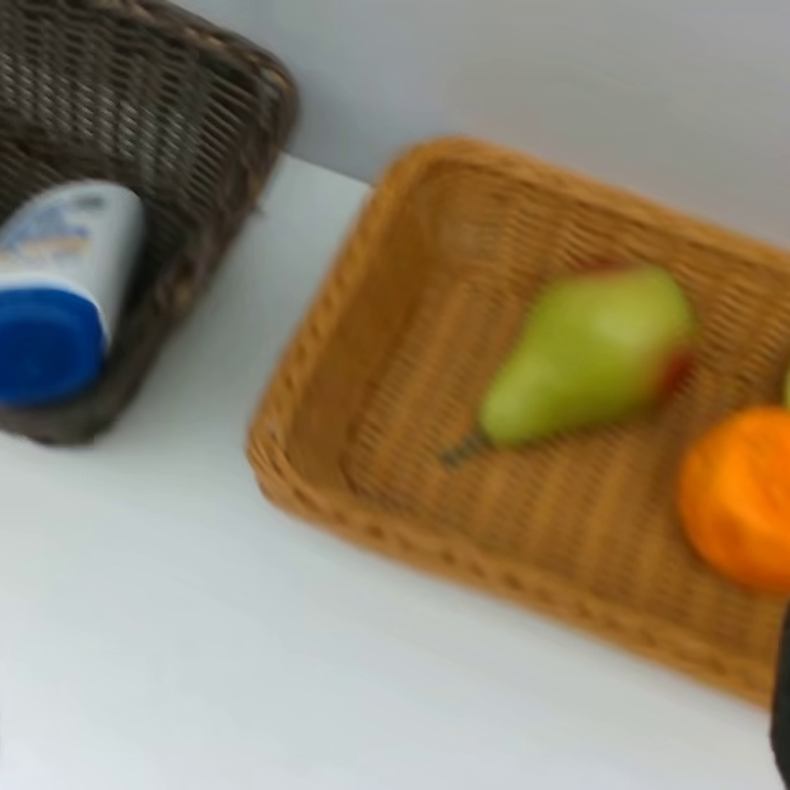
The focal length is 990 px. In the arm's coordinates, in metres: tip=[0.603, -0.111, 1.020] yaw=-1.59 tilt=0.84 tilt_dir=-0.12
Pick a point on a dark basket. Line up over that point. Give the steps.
Dark basket: pixel (227, 134)
Going straight down, the gripper lands: below the picture
Offset right in the picture: about -0.034 m
Offset up in the picture: about 0.263 m
Picture right, in the arm's axes = (cos(yaw), sin(yaw)) = (cos(-1.59), sin(-1.59)) = (-0.019, -1.000)
Picture up, in the arm's axes = (-sin(yaw), cos(yaw)) = (1.000, -0.019)
Move = offset right * picture right + offset up * picture up = -0.034 * (-0.019, -1.000) + 0.263 * (1.000, -0.019) = (0.264, 0.029) m
New position = tip + move = (0.603, -0.111) + (0.264, 0.029) = (0.867, -0.082) m
Distance to move = sqrt(0.264^2 + 0.029^2) = 0.266 m
Lined up to begin with (within 0.02 m)? 0.266 >= 0.02, so no
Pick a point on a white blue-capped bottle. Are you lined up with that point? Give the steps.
White blue-capped bottle: pixel (46, 295)
Going straight down, the gripper lands: below the picture
Offset right in the picture: about -0.089 m
Offset up in the picture: about 0.153 m
Picture right, in the arm's axes = (cos(yaw), sin(yaw)) = (cos(-1.59), sin(-1.59)) = (-0.019, -1.000)
Picture up, in the arm's axes = (-sin(yaw), cos(yaw)) = (1.000, -0.019)
Move = offset right * picture right + offset up * picture up = -0.089 * (-0.019, -1.000) + 0.153 * (1.000, -0.019) = (0.155, 0.086) m
New position = tip + move = (0.603, -0.111) + (0.155, 0.086) = (0.758, -0.025) m
Distance to move = sqrt(0.155^2 + 0.086^2) = 0.177 m
Lined up (within 0.02 m)? 0.177 >= 0.02, so no
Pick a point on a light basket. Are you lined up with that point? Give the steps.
Light basket: pixel (326, 364)
Going straight down, the gripper lands: below the picture
Offset right in the picture: about 0.010 m
Offset up in the picture: about 0.158 m
Picture right, in the arm's axes = (cos(yaw), sin(yaw)) = (cos(-1.59), sin(-1.59)) = (-0.019, -1.000)
Picture up, in the arm's axes = (-sin(yaw), cos(yaw)) = (1.000, -0.019)
Move = offset right * picture right + offset up * picture up = 0.010 * (-0.019, -1.000) + 0.158 * (1.000, -0.019) = (0.158, -0.013) m
New position = tip + move = (0.603, -0.111) + (0.158, -0.013) = (0.761, -0.124) m
Distance to move = sqrt(0.158^2 + (-0.013)^2) = 0.159 m
Lined up (within 0.02 m)? 0.159 >= 0.02, so no
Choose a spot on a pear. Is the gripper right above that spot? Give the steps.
Pear: pixel (588, 353)
Going straight down, the gripper lands: below the picture
Offset right in the picture: about 0.112 m
Offset up in the picture: about 0.161 m
Picture right, in the arm's axes = (cos(yaw), sin(yaw)) = (cos(-1.59), sin(-1.59)) = (-0.019, -1.000)
Picture up, in the arm's axes = (-sin(yaw), cos(yaw)) = (1.000, -0.019)
Move = offset right * picture right + offset up * picture up = 0.112 * (-0.019, -1.000) + 0.161 * (1.000, -0.019) = (0.159, -0.115) m
New position = tip + move = (0.603, -0.111) + (0.159, -0.115) = (0.762, -0.226) m
Distance to move = sqrt(0.159^2 + (-0.115)^2) = 0.196 m
Lined up (within 0.02 m)? 0.196 >= 0.02, so no
